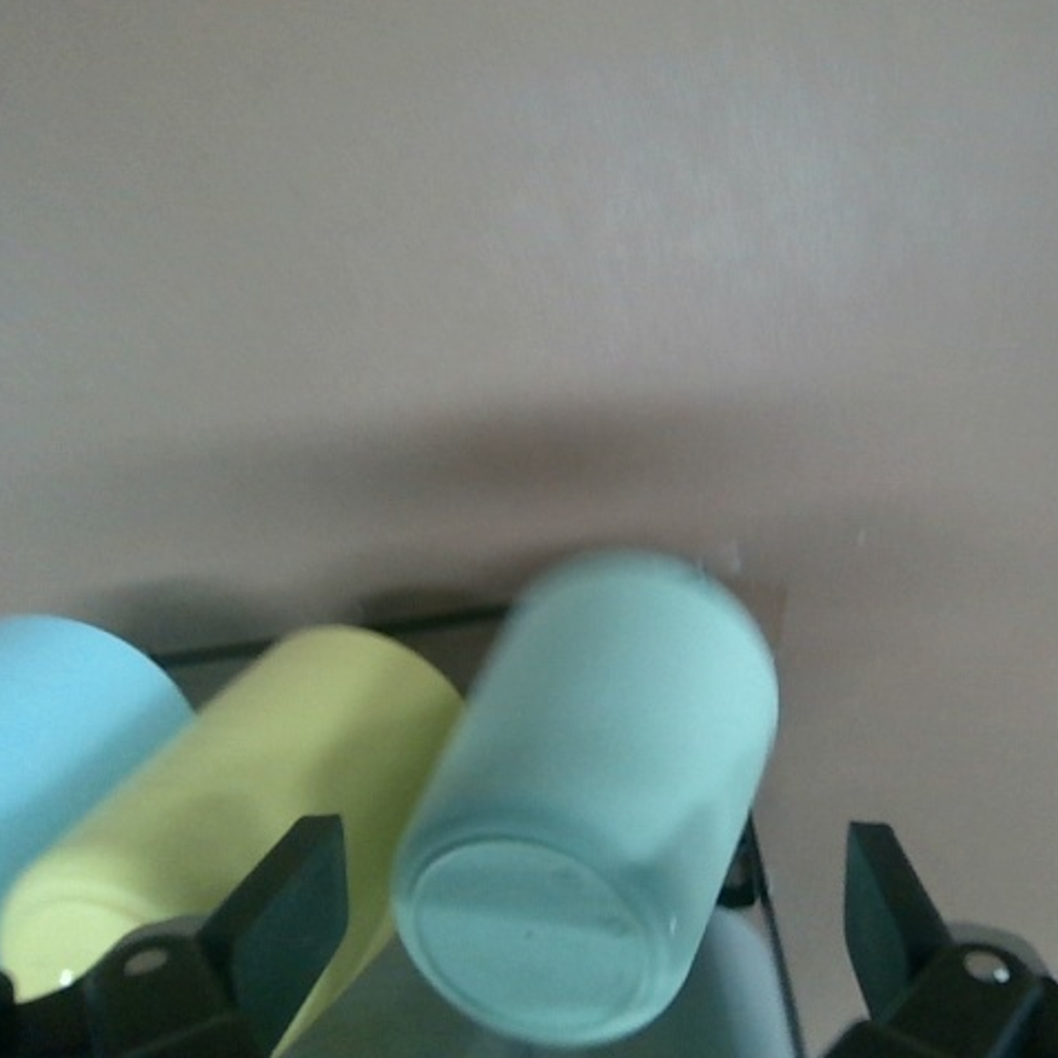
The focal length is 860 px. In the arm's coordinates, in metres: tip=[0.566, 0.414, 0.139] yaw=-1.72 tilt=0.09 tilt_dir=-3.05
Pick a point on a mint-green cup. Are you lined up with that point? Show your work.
Mint-green cup: at (591, 790)
Where the gripper would land: (603, 841)
Offset right in the image ≈ -0.002 m
Offset up in the image ≈ 0.011 m
Image right, in the arm's axes = (cos(yaw), sin(yaw)) = (cos(-1.72), sin(-1.72)) = (-0.149, -0.989)
Image up, in the arm's axes = (-sin(yaw), cos(yaw)) = (0.989, -0.149)
Move = offset right * image right + offset up * image up = -0.002 * (-0.149, -0.989) + 0.011 * (0.989, -0.149) = (0.011, 0.000) m
Goal = tip + move = (0.566, 0.414) + (0.011, 0.000) = (0.577, 0.414) m
Distance to move = sqrt(0.011^2 + 0.000^2) = 0.011 m
Lined up (within 0.02 m)? 0.011 < 0.02, so yes
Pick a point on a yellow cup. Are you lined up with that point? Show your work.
Yellow cup: at (234, 772)
Where the gripper would land: (603, 841)
Offset right in the image ≈ -0.075 m
Offset up in the image ≈ 0.008 m
Image right, in the arm's axes = (cos(yaw), sin(yaw)) = (cos(-1.72), sin(-1.72)) = (-0.149, -0.989)
Image up, in the arm's axes = (-sin(yaw), cos(yaw)) = (0.989, -0.149)
Move = offset right * image right + offset up * image up = -0.075 * (-0.149, -0.989) + 0.008 * (0.989, -0.149) = (0.019, 0.073) m
Goal = tip + move = (0.566, 0.414) + (0.019, 0.073) = (0.585, 0.487) m
Distance to move = sqrt(0.019^2 + 0.073^2) = 0.075 m
Lined up (within 0.02 m)? 0.075 >= 0.02, so no
